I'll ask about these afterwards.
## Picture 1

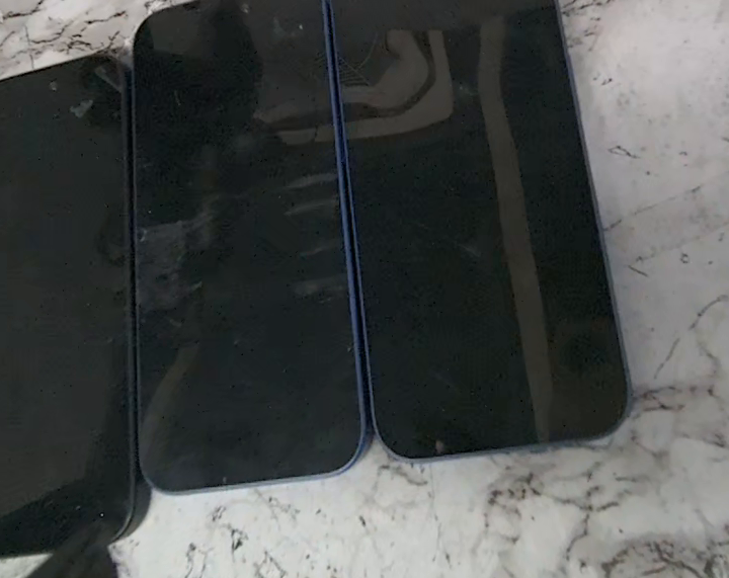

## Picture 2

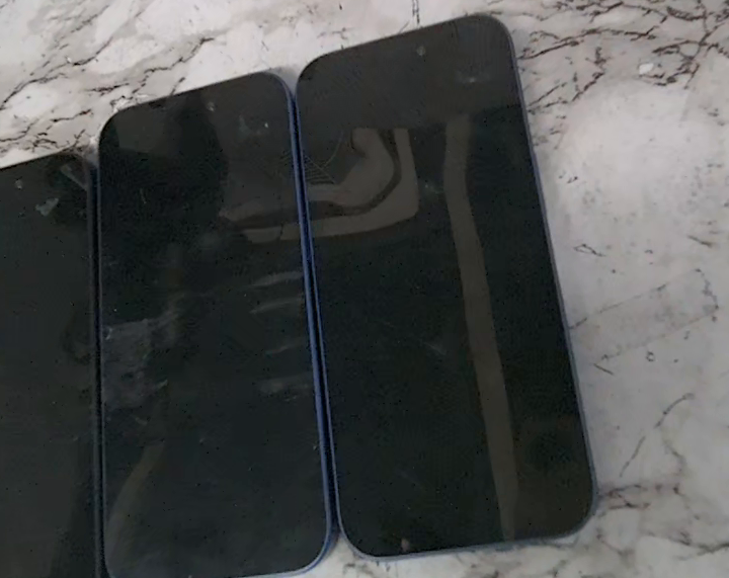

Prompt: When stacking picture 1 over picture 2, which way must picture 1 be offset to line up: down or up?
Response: down

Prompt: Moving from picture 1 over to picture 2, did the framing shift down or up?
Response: up

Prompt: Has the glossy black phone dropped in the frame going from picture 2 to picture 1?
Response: no

